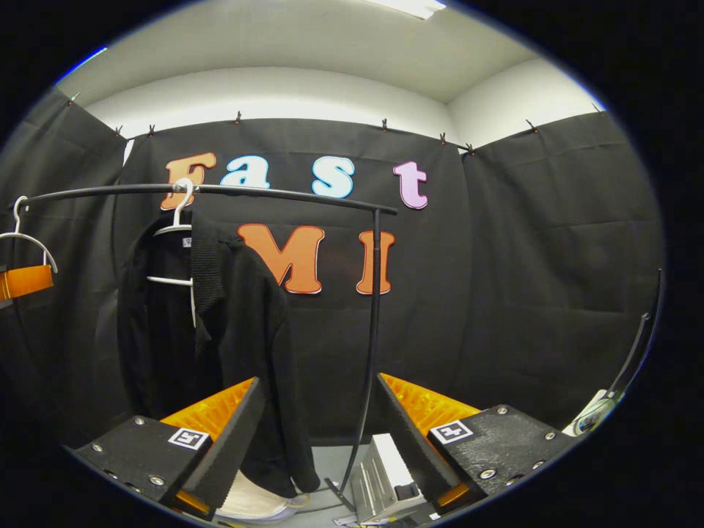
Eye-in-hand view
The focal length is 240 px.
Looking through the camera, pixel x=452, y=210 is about 121.5 cm away.
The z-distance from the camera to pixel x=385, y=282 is 108.6 cm.
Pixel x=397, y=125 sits 121.5 cm from the camera.
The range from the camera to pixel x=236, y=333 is 25.3 cm.
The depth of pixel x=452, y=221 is 120.8 cm.
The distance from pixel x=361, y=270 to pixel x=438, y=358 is 71.8 cm.
